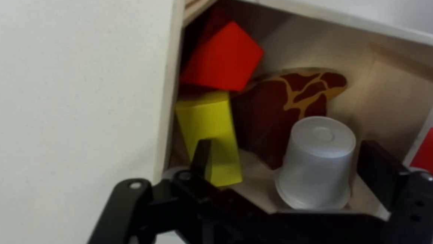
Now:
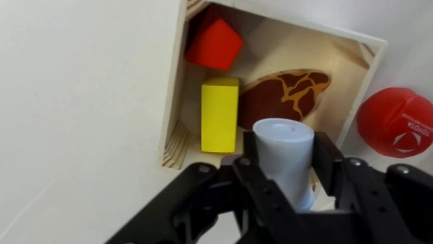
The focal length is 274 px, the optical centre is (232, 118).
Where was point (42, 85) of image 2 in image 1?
out of view
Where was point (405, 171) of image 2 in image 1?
on the gripper
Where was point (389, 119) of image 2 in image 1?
out of view
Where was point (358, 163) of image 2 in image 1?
on the gripper
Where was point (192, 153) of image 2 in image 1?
hidden
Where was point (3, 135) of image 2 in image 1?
out of view
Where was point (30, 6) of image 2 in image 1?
out of view
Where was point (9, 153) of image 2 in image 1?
out of view
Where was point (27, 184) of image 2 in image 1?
out of view
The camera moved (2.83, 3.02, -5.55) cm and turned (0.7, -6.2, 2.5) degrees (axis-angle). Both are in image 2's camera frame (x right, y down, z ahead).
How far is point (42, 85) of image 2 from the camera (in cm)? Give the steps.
Match in image 1: out of view, so can't triangulate
Estimated depth ≈ 25.0 cm
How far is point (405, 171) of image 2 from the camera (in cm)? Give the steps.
Match in image 1: it moves with the camera, so can't triangulate
Estimated depth ≈ 11.6 cm
